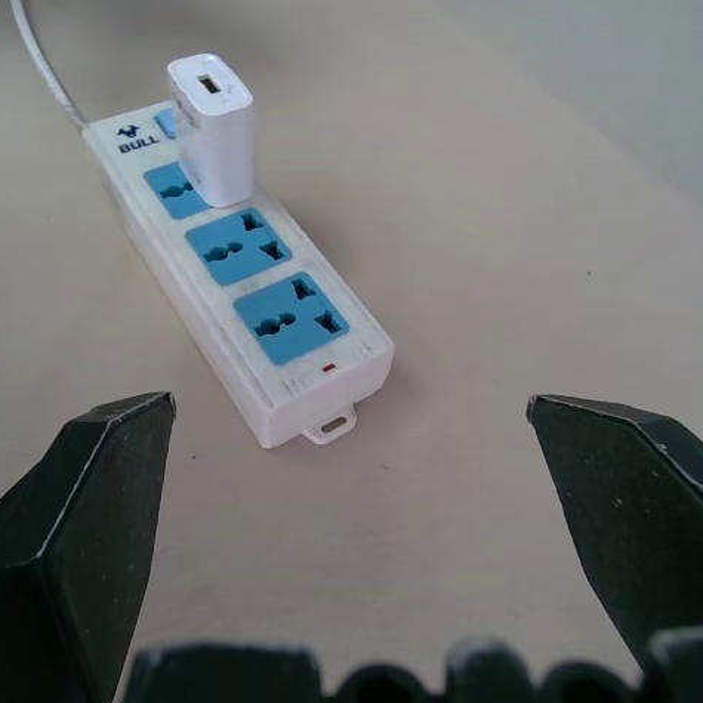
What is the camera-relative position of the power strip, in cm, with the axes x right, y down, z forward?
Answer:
(-0.5, -0.4, 21.6)
